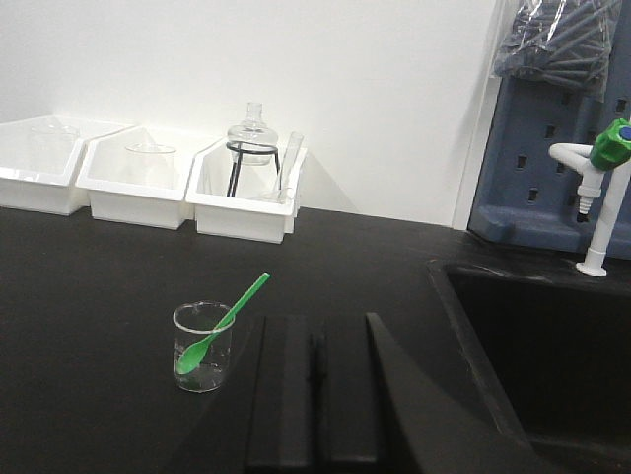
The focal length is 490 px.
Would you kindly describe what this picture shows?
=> A dark lab bench holds a clear beaker with a green spoon in it, with white bins of glassware behind and a sink with a tap on the right.
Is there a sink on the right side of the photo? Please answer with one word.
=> Yes
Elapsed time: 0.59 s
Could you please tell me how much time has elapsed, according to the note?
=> The elapsed time is 0.59 s.
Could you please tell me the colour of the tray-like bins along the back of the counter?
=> White
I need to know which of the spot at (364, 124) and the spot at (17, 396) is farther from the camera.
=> The spot at (364, 124)
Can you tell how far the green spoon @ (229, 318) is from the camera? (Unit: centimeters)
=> ~40.0 centimetres
